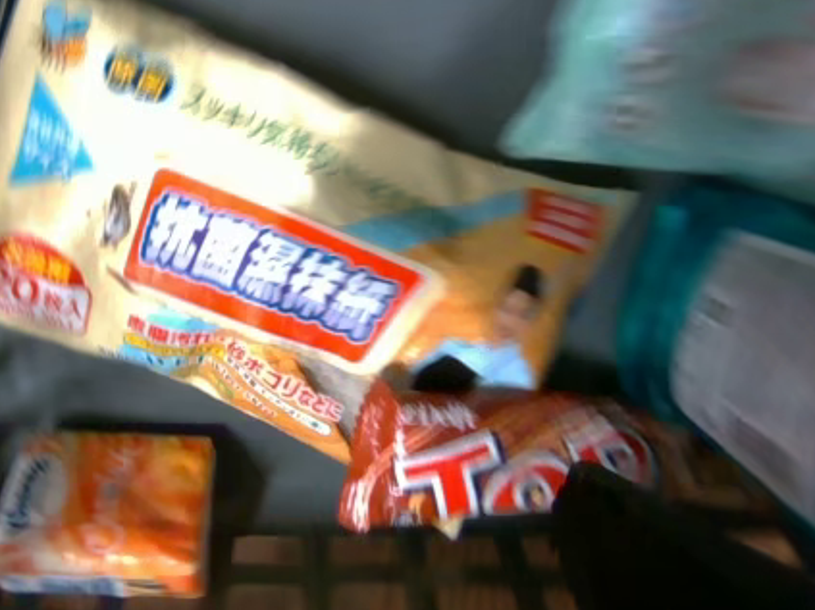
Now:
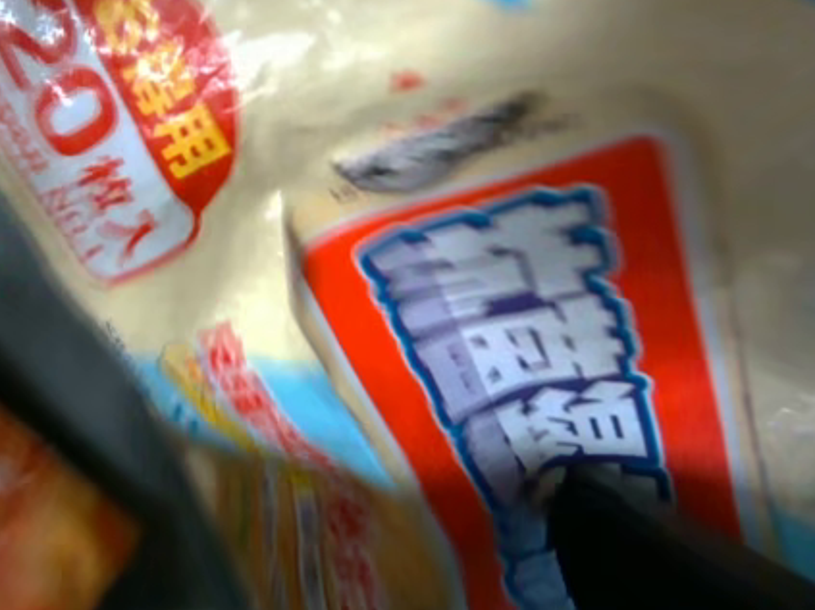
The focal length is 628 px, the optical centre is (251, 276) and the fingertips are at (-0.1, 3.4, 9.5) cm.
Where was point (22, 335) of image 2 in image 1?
[95, 398]
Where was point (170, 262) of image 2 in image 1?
[93, 310]
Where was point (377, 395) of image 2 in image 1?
[191, 299]
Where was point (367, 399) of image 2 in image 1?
[187, 304]
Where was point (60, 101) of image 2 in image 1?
[19, 289]
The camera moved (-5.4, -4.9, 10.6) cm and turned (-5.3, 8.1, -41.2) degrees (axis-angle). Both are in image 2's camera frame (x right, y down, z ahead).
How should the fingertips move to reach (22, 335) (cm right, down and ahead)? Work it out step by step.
Match in image 1: (95, 398)
Lens distortion: small
Without the rotation = (95, 398) rotated by (5.3, -8.1, 41.2) degrees = (-19, 178)
Shift in y = 178 - 335 = -157 px
Pixels from centre = 178 - 276 = -98 px
Depth = (focal length * move down - pixels from centre * move ahead) / shift = (628 * (-4.9) - (-98) * 10.6) / (-157) = (-3077.2 - (-1038.8)) / (-157) = -2038.4 / (-157) = 13.0 cm
Right of the camera = (x - centre x) * depth / focal length = (22 - 251) * 13.0 / 628 = -4.7 cm
Down from the camera = (y - centre y) * depth / focal length = (335 - 276) * 13.0 / 628 = 1.2 cm
Offset = (right, down, depth) - fingertips = (-4.7, 1.2, 13.0) - (-0.1, 3.4, 9.5) = (-4.6, -2.2, 3.5) cm
Would the fingertips close on that exact spot? no
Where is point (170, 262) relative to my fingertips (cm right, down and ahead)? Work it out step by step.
Match in image 1: (93, 310)
Lens distortion: small
Without the rotation = (93, 310) rotated by (5.3, -8.1, 41.2) degrees = (39, 107)
Shift in y = 107 - 262 = -155 px
Pixels from centre = 107 - 276 = -169 px
Depth = (focal length * move down - pixels from centre * move ahead) / shift = (628 * (-4.9) - (-169) * 10.6) / (-155) = (-3077.2 - (-1791.4)) / (-155) = -1285.8 / (-155) = 8.3 cm
Right of the camera = (x - centre x) * depth / focal length = (170 - 251) * 8.3 / 628 = -1.1 cm
Down from the camera = (y - centre y) * depth / focal length = (262 - 276) * 8.3 / 628 = -0.2 cm
Offset = (right, down, depth) - fingertips = (-1.1, -0.2, 8.3) - (-0.1, 3.4, 9.5) = (-1.0, -3.6, -1.2) cm
Would the fingertips close on that exact spot? no
